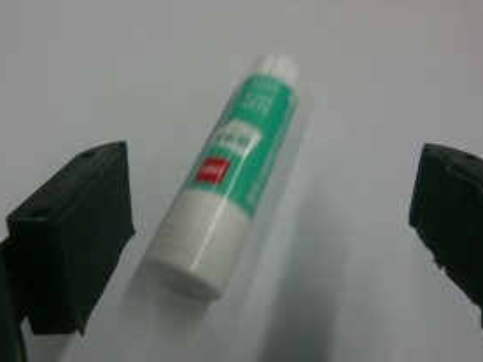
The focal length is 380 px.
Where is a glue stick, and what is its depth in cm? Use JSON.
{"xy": [191, 257], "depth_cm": 10.8}
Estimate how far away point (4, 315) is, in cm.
5.1
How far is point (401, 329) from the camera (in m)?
0.122
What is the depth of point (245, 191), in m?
0.123
